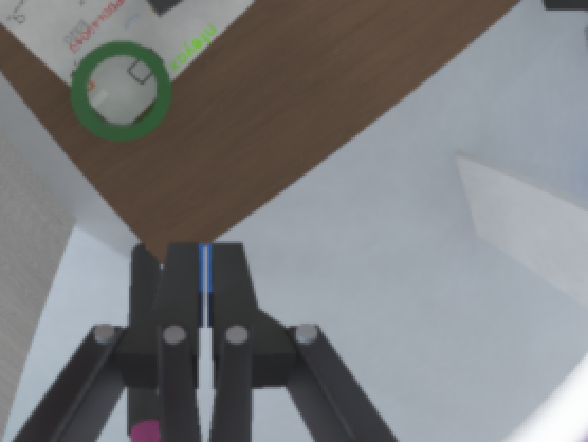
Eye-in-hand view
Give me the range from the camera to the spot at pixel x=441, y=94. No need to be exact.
4 ft
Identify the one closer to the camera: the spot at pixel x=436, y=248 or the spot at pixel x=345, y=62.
the spot at pixel x=345, y=62
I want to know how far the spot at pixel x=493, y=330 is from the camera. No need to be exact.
7 ft
